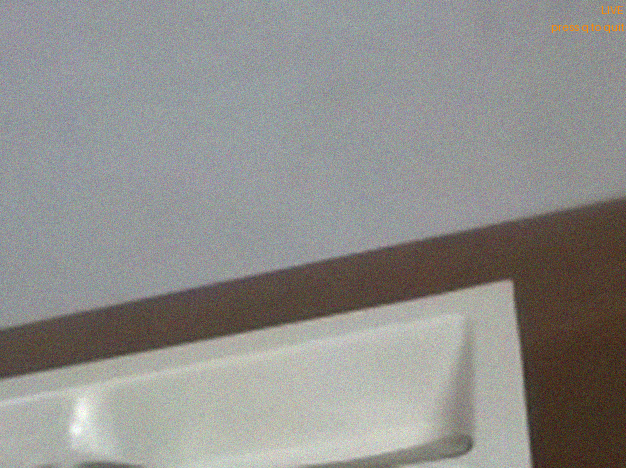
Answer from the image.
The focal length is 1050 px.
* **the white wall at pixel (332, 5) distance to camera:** 23.1 inches
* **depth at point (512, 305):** 16.8 inches
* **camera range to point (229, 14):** 23.5 inches
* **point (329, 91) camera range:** 23.9 inches
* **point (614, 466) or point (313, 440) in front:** Point (614, 466)
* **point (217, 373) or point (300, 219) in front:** Point (217, 373)
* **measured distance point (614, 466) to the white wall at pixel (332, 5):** 12.3 inches
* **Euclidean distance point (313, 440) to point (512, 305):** 4.2 inches
